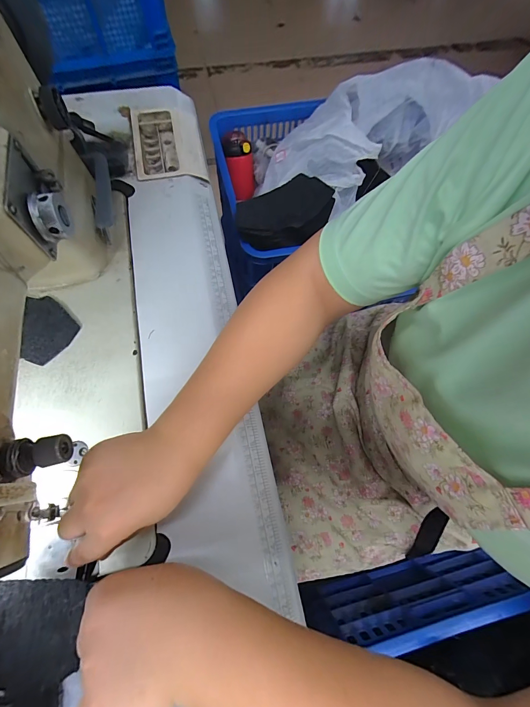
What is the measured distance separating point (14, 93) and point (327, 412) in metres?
0.506

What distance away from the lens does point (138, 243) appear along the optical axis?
41.4 cm

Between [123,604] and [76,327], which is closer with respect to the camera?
[123,604]

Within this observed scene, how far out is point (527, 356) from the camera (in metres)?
0.177

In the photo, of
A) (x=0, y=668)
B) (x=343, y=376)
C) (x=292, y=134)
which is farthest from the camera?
(x=292, y=134)

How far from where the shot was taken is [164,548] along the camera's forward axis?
0.974ft

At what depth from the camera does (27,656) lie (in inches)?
9.78

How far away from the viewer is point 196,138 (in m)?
0.495

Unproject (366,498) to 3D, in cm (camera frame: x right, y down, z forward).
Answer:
(14.1, 20.2, 43.2)

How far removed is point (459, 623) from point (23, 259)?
64.0cm

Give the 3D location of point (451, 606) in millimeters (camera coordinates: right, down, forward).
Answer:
(276, 373, 459)

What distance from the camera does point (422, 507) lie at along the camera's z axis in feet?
1.352

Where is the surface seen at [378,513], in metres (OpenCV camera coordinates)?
(0.161, 0.226, 0.440)

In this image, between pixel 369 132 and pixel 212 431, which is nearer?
pixel 212 431

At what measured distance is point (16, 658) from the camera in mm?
247

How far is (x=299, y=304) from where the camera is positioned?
0.288 m

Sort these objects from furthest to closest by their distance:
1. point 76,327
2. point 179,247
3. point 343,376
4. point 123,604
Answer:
point 343,376 > point 179,247 > point 76,327 > point 123,604

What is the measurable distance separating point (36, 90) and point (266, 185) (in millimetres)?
486

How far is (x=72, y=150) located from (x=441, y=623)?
0.757 meters

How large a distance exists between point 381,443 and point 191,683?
325 millimetres

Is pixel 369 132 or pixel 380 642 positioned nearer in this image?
pixel 380 642

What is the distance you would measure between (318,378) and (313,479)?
0.158 metres

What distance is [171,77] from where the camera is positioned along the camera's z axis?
104.2 cm
